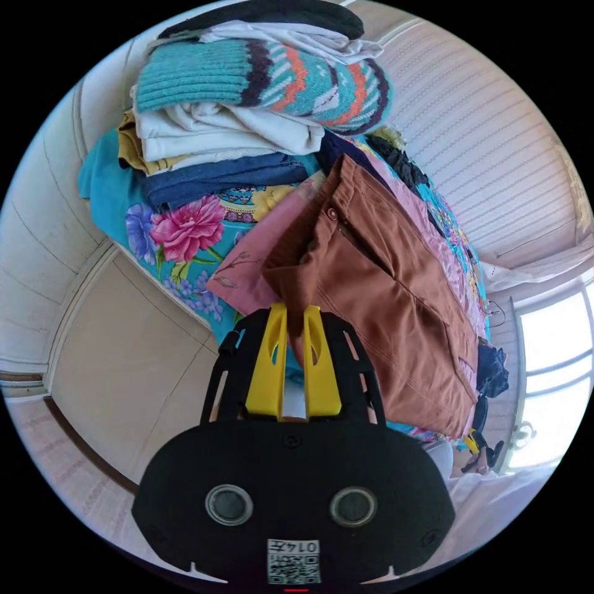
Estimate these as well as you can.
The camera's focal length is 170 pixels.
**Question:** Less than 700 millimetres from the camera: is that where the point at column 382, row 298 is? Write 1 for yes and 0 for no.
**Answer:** 1

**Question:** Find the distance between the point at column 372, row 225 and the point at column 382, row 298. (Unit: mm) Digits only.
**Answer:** 142

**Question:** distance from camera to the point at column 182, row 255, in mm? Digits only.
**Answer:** 209

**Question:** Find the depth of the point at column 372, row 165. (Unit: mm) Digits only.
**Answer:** 498

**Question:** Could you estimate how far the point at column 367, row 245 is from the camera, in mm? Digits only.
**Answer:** 282

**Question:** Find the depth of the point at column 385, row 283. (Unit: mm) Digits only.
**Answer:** 289

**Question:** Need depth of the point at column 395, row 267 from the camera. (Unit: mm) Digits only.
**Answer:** 316

